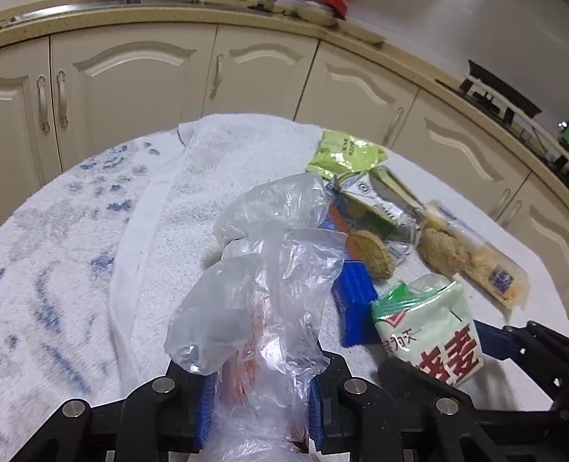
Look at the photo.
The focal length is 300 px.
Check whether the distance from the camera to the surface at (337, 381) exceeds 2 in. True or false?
true
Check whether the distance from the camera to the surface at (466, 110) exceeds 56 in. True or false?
false
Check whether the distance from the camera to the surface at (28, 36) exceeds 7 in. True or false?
true
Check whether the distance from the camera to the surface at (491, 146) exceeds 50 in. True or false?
false
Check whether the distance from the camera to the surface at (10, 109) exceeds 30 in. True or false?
false
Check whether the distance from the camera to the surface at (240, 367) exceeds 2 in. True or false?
true
